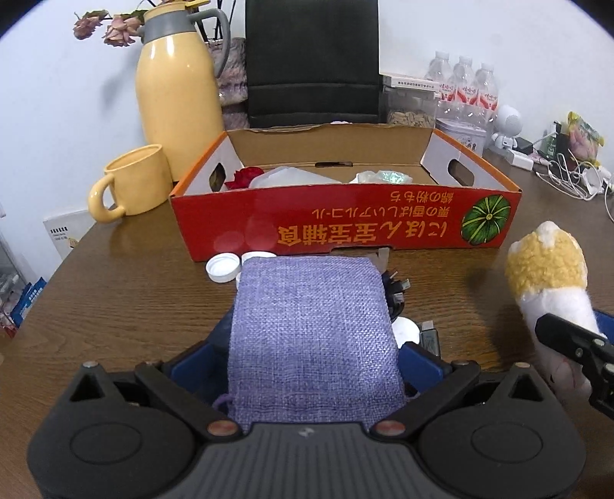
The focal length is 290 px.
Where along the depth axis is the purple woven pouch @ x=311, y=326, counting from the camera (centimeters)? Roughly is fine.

15 cm

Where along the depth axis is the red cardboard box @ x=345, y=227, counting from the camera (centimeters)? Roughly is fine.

24 cm

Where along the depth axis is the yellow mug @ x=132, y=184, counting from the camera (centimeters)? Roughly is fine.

31 cm

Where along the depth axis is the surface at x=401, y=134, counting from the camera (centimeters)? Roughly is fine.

38 cm

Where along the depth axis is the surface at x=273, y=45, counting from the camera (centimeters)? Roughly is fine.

40 cm

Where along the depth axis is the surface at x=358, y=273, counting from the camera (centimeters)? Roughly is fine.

19 cm

